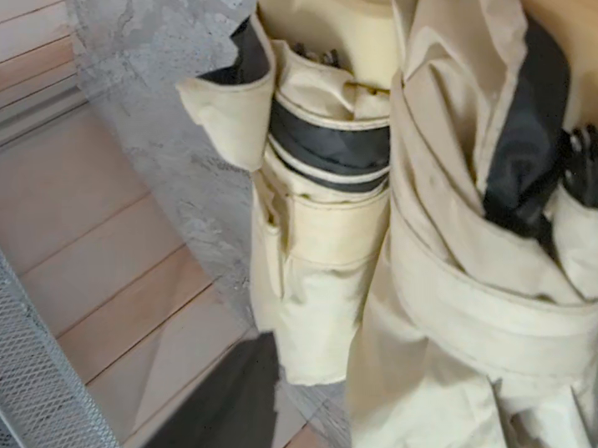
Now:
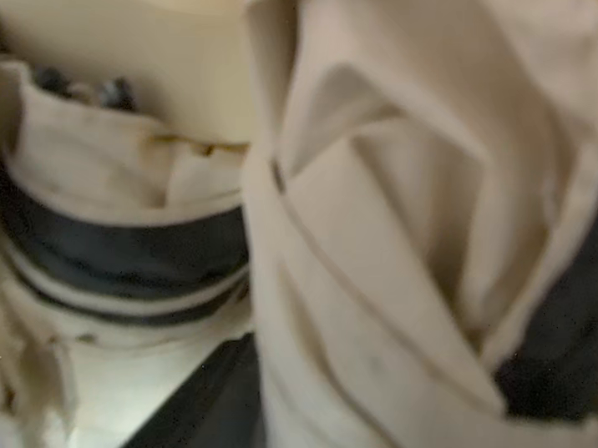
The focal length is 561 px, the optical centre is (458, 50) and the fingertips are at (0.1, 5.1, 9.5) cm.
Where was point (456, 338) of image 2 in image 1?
[461, 178]
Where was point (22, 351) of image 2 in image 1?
[273, 198]
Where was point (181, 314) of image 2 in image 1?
[355, 186]
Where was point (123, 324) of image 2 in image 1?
[326, 187]
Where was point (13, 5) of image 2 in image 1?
[275, 9]
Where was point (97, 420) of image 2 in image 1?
[303, 253]
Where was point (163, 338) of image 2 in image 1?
[344, 200]
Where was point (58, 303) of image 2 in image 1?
[295, 170]
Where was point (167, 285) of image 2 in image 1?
[350, 167]
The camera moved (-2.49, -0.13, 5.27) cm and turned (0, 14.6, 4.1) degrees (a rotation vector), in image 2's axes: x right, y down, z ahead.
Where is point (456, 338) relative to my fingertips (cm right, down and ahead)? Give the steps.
In image 1: (461, 178)
Lens distortion: small
Without the rotation = (461, 178) rotated by (0, -14.6, -4.1) degrees = (325, 186)
Disparity in y = 186 − 338 = -152 px
Pixels from centre = 186 − 50 = 136 px
Depth = (focal length × move down − pixels from centre × move ahead) ÷ disparity = (561 × (-0.13) − 136 × 5.27) ÷ (-152) = (-72.93 − 716.72) ÷ (-152) = -789.65 ÷ (-152) = 5.2 cm
Right of the camera ≈ 0.0 cm
Down from the camera ≈ 2.5 cm
Offset = (right, down, depth) − fingertips = (0.0, 2.5, 5.2) − (0.1, 5.1, 9.5) = (-0.1, -2.6, -4.3) cm
Between the fingers? no
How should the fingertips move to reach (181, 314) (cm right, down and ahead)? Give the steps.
In image 1: (355, 186)
Lens distortion: small
Without the rotation = (355, 186) rotated by (0, -14.6, -4.1) degrees = (208, 210)
Disparity in y = 210 − 314 = -104 px
Pixels from centre = 210 − 50 = 160 px
Depth = (focal length × move down − pixels from centre × move ahead) ÷ disparity = (561 × (-0.13) − 160 × 5.27) ÷ (-104) = (-72.93 − 843.2) ÷ (-104) = -916.13 ÷ (-104) = 8.8 cm
Right of the camera ≈ -4.3 cm
Down from the camera ≈ 3.9 cm
Offset = (right, down, depth) − fingertips = (-4.3, 3.9, 8.8) − (0.1, 5.1, 9.5) = (-4.4, -1.2, -0.7) cm
Between the fingers? maybe
